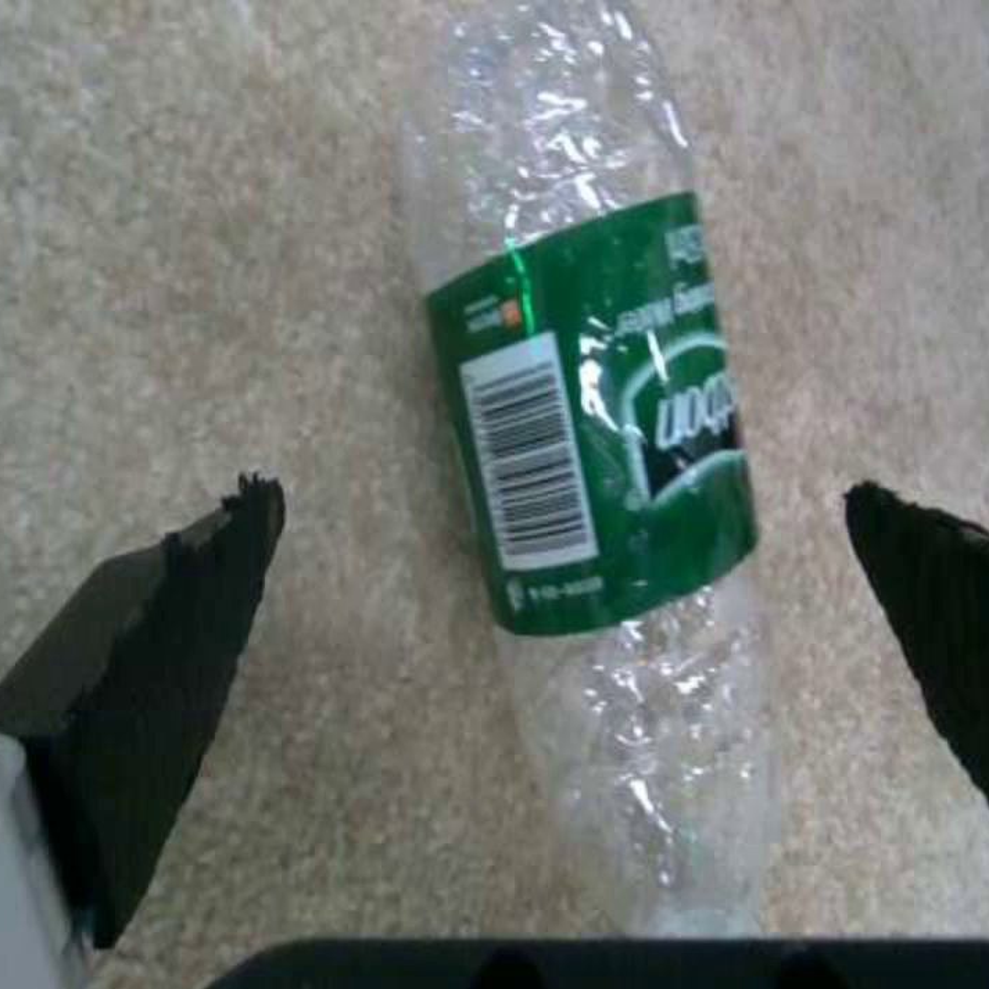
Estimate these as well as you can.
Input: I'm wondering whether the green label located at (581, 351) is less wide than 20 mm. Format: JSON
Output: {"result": false}
